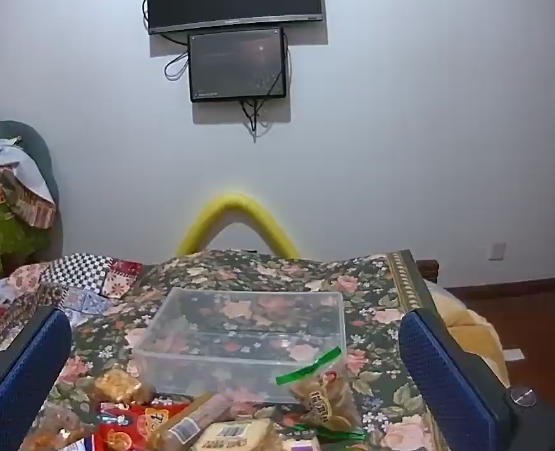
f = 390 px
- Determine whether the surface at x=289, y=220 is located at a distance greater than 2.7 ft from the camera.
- yes
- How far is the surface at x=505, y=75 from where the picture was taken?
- 4.8 ft
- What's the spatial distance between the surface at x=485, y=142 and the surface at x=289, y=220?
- 3.2 ft
